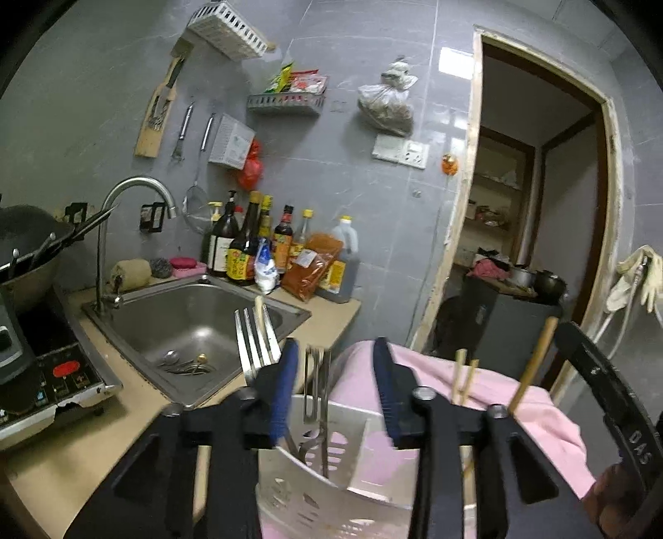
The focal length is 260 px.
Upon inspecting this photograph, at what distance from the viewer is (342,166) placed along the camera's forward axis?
775mm

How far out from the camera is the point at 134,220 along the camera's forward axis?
1.602 ft

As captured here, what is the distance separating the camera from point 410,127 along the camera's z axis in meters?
0.667

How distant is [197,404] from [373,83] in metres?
0.997

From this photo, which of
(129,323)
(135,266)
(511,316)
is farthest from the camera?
(511,316)

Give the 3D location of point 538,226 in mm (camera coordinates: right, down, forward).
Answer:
(1568, -407, 1438)

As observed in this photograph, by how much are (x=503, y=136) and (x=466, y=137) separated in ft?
5.028

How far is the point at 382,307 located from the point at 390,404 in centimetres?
76.5

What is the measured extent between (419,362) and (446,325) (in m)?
1.332

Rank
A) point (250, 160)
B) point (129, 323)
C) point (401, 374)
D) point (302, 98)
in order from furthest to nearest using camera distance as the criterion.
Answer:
1. point (250, 160)
2. point (302, 98)
3. point (129, 323)
4. point (401, 374)

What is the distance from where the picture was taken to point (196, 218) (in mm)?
683

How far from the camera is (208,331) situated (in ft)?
2.172

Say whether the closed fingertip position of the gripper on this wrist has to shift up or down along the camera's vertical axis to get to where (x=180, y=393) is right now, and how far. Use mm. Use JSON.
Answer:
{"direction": "down", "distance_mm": 107}

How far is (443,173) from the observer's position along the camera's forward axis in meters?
0.696

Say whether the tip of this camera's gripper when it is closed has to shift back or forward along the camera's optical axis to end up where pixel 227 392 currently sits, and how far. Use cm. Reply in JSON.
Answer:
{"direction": "forward", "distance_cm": 16.2}

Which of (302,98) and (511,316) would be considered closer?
(302,98)

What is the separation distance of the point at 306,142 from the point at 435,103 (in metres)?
0.472

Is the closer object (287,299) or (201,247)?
(287,299)

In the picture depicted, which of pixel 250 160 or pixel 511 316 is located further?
pixel 511 316

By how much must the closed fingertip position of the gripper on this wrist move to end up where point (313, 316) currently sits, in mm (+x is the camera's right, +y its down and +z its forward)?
(-47, 55, 485)

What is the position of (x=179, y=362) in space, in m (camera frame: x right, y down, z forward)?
(-0.384, 0.207, 0.530)

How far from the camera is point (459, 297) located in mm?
1516

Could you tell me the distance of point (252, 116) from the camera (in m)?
0.766

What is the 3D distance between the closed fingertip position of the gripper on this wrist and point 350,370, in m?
0.318

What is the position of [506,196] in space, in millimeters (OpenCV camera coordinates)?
(1498, -717, 1734)

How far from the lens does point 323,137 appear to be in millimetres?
774

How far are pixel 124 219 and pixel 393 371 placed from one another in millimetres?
677
